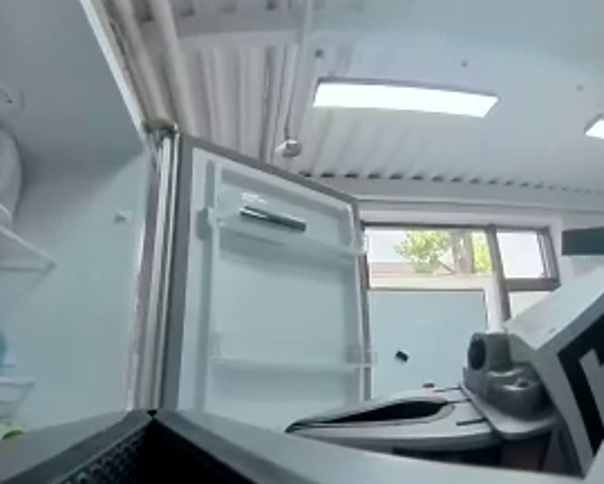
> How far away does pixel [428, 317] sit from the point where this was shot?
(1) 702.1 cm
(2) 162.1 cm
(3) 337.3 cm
3
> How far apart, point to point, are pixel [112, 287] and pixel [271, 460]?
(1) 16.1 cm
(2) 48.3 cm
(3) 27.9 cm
2
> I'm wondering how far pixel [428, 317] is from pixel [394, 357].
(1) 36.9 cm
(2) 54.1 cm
2
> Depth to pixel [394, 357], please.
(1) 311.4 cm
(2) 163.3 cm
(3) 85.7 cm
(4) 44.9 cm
1
